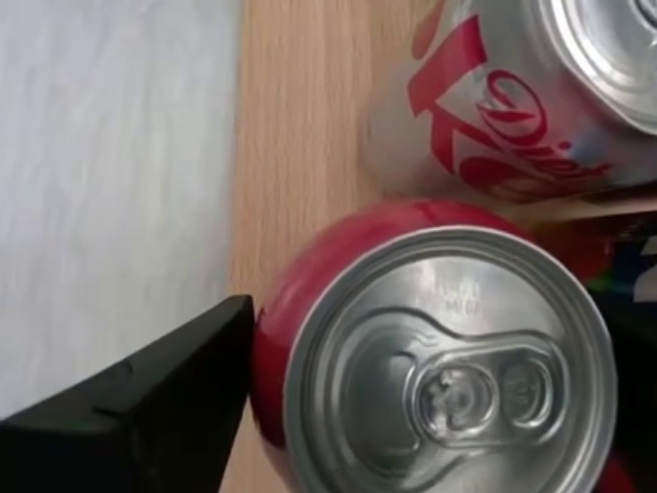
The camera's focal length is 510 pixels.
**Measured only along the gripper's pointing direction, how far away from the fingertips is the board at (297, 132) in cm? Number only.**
11

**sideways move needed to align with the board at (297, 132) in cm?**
4 to the left

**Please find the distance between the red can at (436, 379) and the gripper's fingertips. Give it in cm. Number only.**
3

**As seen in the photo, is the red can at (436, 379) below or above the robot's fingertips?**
below

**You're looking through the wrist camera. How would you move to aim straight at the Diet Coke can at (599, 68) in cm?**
3 to the right and 5 up

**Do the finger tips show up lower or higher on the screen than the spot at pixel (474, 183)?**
lower

